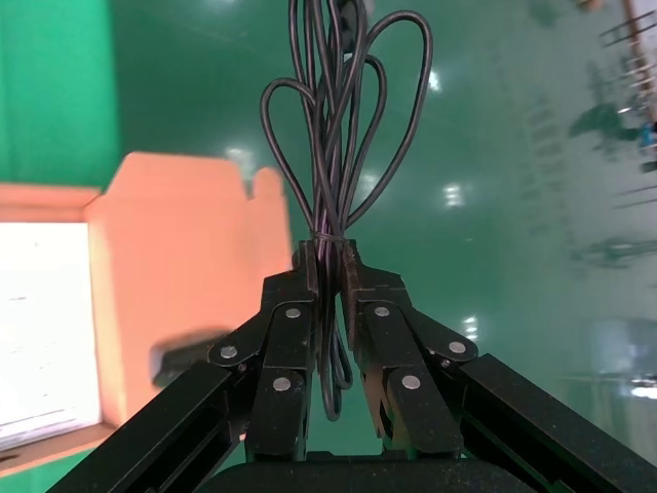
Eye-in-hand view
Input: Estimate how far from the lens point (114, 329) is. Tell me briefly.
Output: About 42.6 cm.
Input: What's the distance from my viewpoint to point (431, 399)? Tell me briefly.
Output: Around 8.6 cm.
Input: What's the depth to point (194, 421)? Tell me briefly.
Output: Around 8.4 cm.
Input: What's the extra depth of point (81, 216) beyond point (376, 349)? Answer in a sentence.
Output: Point (81, 216) is farther by 36.5 cm.
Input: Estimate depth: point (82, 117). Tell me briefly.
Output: Somewhere near 48.3 cm.
